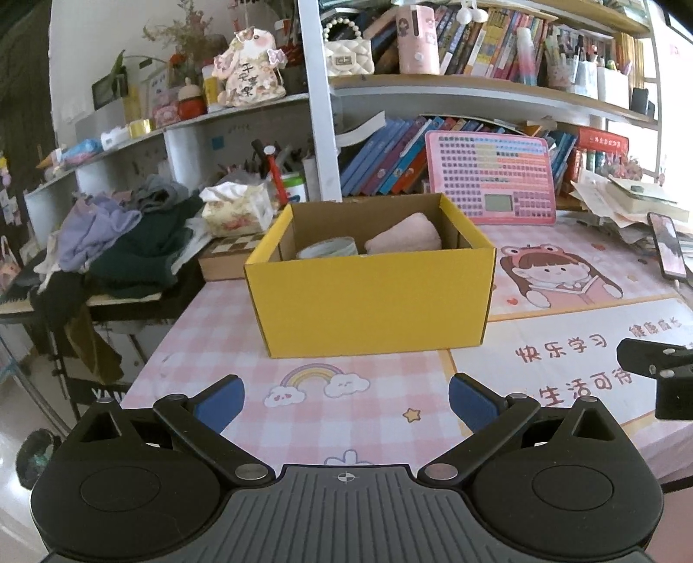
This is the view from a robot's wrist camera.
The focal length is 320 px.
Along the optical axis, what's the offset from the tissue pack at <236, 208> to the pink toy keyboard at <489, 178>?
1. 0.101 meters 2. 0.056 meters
1.
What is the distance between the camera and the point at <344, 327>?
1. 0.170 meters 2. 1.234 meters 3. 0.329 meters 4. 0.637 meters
3.
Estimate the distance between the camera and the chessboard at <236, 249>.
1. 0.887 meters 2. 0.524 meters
2.
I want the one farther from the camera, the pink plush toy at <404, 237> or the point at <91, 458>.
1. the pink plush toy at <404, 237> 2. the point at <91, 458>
1.
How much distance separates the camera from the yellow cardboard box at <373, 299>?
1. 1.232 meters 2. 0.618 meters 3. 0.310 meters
3.
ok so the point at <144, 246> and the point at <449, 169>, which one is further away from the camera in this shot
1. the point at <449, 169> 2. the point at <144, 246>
1.
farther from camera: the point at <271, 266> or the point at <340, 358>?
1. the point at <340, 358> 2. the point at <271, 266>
1.
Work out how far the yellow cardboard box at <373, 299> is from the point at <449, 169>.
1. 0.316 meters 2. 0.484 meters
2.
